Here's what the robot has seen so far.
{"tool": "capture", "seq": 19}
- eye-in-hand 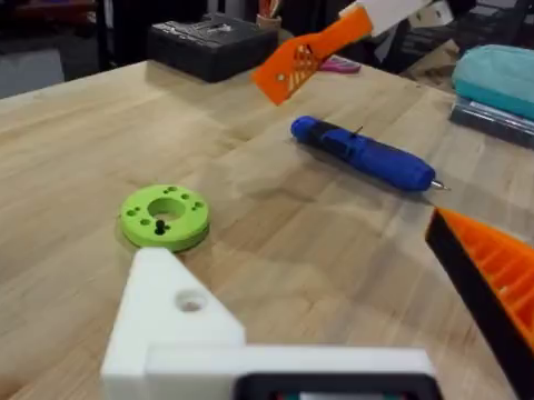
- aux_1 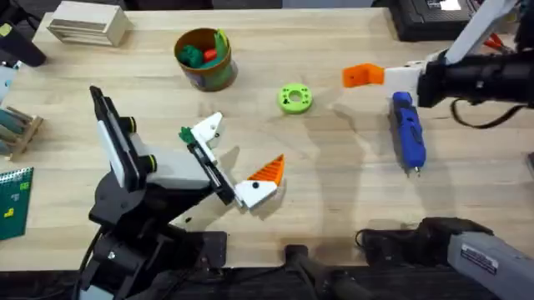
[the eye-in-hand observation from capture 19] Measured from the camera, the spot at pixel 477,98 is 76.7 cm away.
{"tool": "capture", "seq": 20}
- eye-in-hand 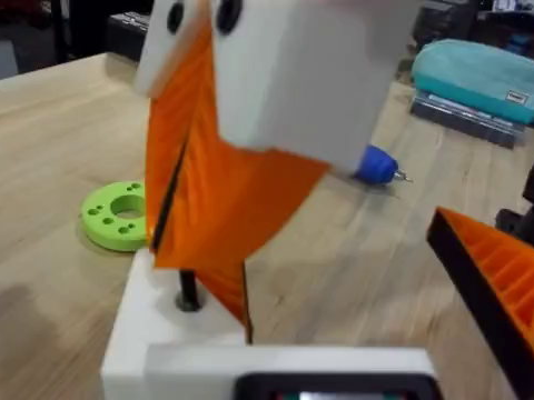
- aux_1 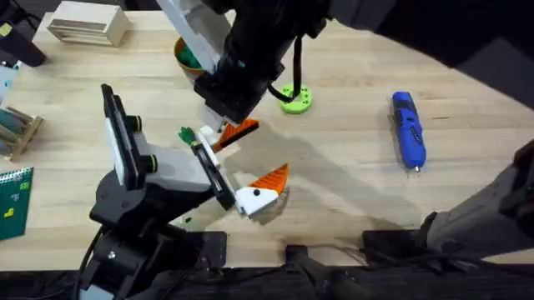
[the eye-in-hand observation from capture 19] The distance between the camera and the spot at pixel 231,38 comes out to 76.1 cm.
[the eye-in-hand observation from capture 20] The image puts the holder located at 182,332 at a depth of 10.0 cm.
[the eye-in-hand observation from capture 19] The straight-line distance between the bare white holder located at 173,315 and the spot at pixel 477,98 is 80.8 cm.
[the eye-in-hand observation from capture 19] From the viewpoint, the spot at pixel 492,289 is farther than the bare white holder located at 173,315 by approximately 2.5 cm.
